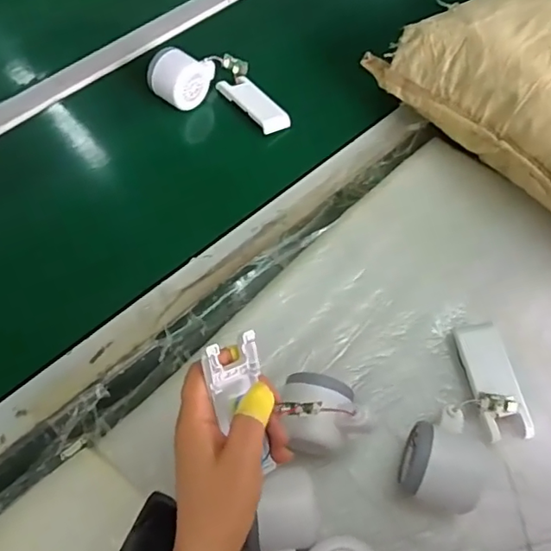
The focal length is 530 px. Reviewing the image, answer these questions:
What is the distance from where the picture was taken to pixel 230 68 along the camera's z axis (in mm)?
661

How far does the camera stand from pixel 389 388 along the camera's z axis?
19.03 inches

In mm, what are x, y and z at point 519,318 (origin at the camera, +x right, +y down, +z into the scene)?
(221, 39, 489)

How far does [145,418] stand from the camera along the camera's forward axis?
467 mm

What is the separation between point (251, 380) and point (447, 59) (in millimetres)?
388

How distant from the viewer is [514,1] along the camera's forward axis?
53.0cm

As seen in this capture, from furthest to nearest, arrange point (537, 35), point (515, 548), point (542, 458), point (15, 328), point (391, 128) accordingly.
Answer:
point (15, 328) → point (391, 128) → point (537, 35) → point (542, 458) → point (515, 548)

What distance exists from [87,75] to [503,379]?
2.017 feet

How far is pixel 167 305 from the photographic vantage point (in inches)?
20.48

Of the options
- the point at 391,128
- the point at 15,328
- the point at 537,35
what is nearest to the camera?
the point at 537,35

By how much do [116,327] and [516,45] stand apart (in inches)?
18.26

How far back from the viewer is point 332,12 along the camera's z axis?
80.4cm

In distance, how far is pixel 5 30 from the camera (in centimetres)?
77.3

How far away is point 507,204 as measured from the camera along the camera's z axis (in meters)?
0.541

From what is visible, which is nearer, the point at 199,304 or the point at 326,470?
the point at 326,470

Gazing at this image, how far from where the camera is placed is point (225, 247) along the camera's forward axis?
0.550 meters

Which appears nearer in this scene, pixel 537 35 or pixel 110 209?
pixel 537 35

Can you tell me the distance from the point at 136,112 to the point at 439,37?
0.460m

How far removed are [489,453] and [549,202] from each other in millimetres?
245

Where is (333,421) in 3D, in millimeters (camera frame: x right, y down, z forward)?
(45, 113, 411)

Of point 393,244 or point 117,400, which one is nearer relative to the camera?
point 117,400

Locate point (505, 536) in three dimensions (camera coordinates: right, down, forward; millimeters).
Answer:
(178, 202, 413)

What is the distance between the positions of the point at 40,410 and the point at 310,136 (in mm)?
455
